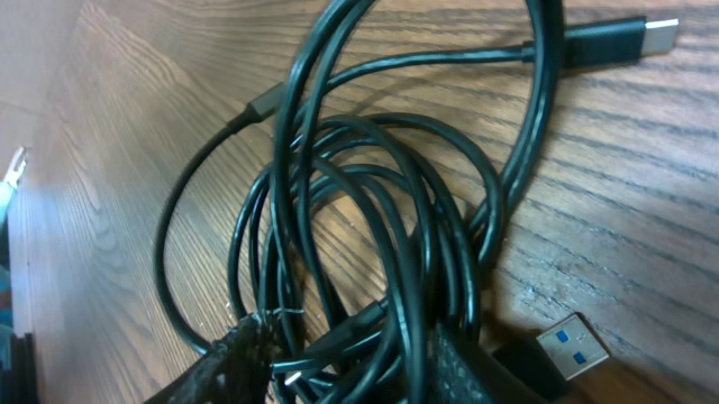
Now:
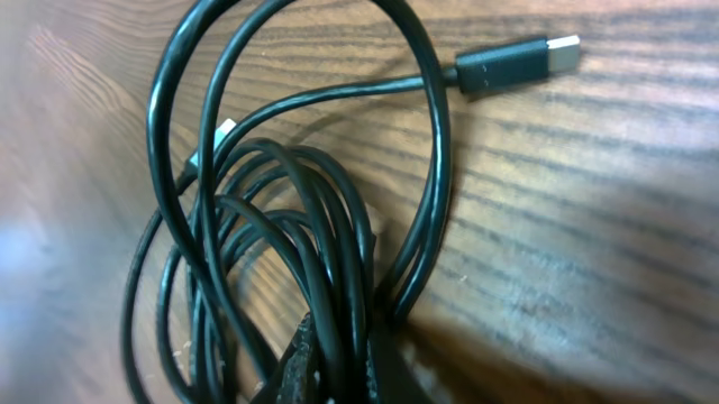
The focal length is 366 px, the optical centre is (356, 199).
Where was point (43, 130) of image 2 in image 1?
[95, 102]
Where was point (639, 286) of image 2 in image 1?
[665, 248]
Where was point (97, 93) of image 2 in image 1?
[150, 69]
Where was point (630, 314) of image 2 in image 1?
[655, 272]
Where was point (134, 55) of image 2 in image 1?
[189, 34]
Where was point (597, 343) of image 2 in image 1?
[622, 296]
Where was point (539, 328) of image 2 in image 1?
[571, 283]
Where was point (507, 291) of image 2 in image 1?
[544, 251]
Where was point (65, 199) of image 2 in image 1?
[118, 166]
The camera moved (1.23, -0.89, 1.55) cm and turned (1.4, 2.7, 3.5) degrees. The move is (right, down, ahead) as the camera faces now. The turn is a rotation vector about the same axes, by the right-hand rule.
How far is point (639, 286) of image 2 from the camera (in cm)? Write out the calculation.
In image 1: (665, 248)
Lens distortion: small
With the camera's turn undone = (665, 248) rotated by (-1.4, -2.7, -3.5) degrees = (640, 237)
Parallax in y = 237 − 286 = -49 px
Pixels from centre = 237 − 199 = 38 px
Depth = (focal length × move down − pixels from centre × move ahead) / parallax = (366 × (-0.89) − 38 × 1.55) / (-49) = (-325.74 − 58.9) / (-49) = -384.64 / (-49) = 7.8 cm
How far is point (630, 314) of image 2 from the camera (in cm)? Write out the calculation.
In image 1: (655, 272)
Lens distortion: small
With the camera's turn undone = (655, 272) rotated by (-1.4, -2.7, -3.5) degrees = (633, 261)
Parallax in y = 261 − 314 = -53 px
Pixels from centre = 261 − 199 = 62 px
Depth = (focal length × move down − pixels from centre × move ahead) / parallax = (366 × (-0.89) − 62 × 1.55) / (-53) = (-325.74 − 96.1) / (-53) = -421.84 / (-53) = 8.0 cm
